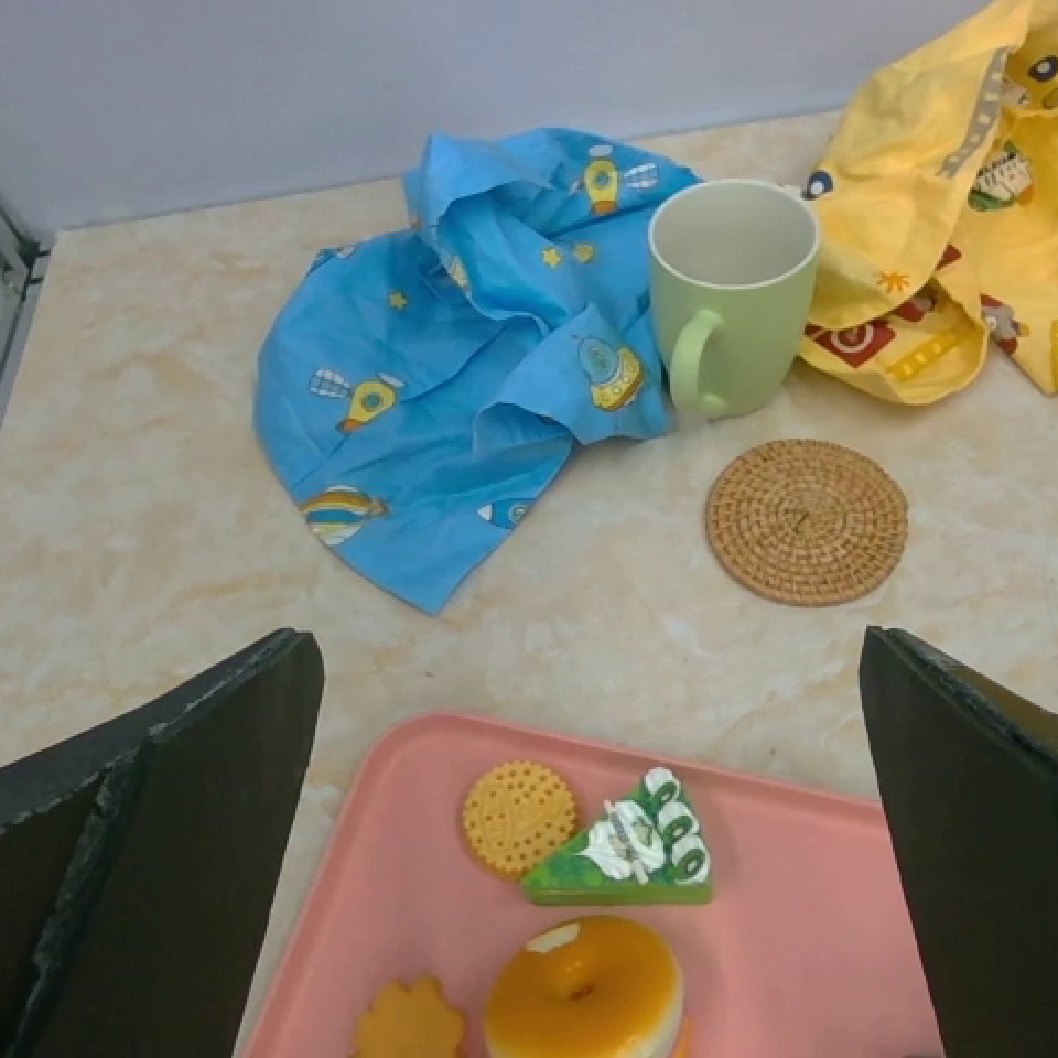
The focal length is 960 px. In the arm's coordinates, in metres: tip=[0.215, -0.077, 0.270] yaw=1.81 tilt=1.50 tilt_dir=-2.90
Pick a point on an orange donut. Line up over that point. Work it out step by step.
Orange donut: at (587, 990)
Where the gripper would land: (639, 962)
Gap right in the picture ≈ -0.017 m
Gap up in the picture ≈ -0.008 m
Picture right, in the arm's axes = (cos(yaw), sin(yaw)) = (cos(1.81), sin(1.81)) = (-0.237, 0.972)
Picture up, in the arm's axes = (-sin(yaw), cos(yaw)) = (-0.972, -0.237)
Move = gap right · picture right + gap up · picture up = -0.017 · (-0.237, 0.972) + (-0.008) · (-0.972, -0.237) = (0.012, -0.015) m
New position = tip + move = (0.215, -0.077) + (0.012, -0.015) = (0.227, -0.092) m
Length of the move = √(0.012² + (-0.015)²) = 0.019 m
Lined up already (within 0.02 m)? 0.019 < 0.02, so yes
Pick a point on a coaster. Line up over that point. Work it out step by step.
Coaster: at (807, 508)
Where the gripper would land: (639, 962)
Gap right in the picture ≈ 0.090 m
Gap up in the picture ≈ 0.218 m
Picture right, in the arm's axes = (cos(yaw), sin(yaw)) = (cos(1.81), sin(1.81)) = (-0.237, 0.972)
Picture up, in the arm's axes = (-sin(yaw), cos(yaw)) = (-0.972, -0.237)
Move = gap right · picture right + gap up · picture up = 0.090 · (-0.237, 0.972) + 0.218 · (-0.972, -0.237) = (-0.233, 0.036) m
New position = tip + move = (0.215, -0.077) + (-0.233, 0.036) = (-0.018, -0.041) m
Length of the move = √((-0.233)² + 0.036²) = 0.236 m
Lined up already (within 0.02 m)? 0.236 ≥ 0.02, so no
